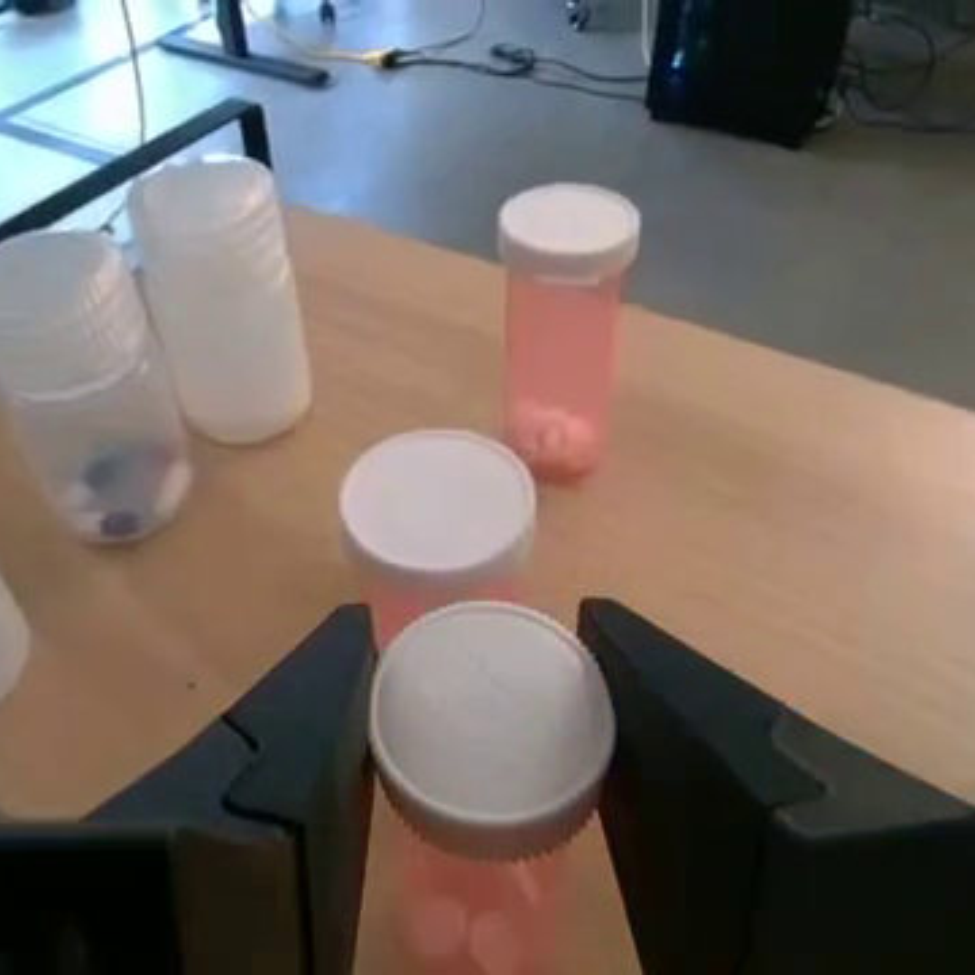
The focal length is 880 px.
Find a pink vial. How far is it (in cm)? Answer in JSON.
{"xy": [564, 226], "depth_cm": 16.3}
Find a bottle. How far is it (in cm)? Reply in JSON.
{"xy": [47, 299], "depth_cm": 16.1}
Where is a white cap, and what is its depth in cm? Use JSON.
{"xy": [494, 721], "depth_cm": 8.9}
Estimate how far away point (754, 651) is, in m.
0.172
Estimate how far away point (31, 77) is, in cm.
299.2
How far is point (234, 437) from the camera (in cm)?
21.7
